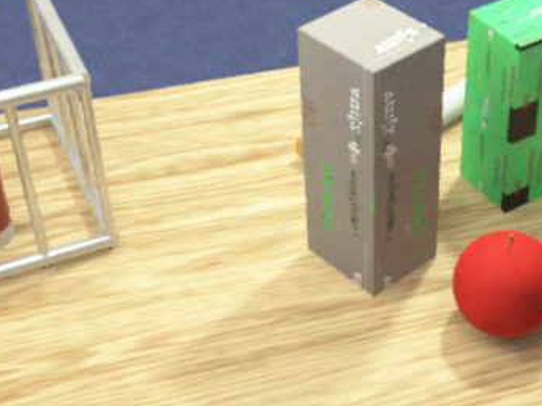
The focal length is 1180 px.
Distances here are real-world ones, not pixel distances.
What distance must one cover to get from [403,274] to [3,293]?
0.971 ft

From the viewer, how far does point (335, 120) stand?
803 millimetres

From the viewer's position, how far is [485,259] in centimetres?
79.6

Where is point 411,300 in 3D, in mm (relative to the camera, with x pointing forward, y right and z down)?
(865, 104, 72)

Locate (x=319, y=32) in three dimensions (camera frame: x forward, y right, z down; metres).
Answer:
(0.784, 0.033, -0.114)

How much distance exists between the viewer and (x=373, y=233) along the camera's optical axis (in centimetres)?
82.9

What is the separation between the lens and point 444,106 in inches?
39.90

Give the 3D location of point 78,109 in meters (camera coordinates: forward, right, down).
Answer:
(0.914, -0.145, -0.071)

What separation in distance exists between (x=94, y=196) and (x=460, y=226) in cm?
29.2

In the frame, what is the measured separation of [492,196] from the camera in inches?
37.09

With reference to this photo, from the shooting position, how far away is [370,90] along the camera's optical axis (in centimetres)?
75.5

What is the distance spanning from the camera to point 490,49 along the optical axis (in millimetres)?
869

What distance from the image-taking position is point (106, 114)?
1.07m

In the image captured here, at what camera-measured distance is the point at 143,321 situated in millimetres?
866
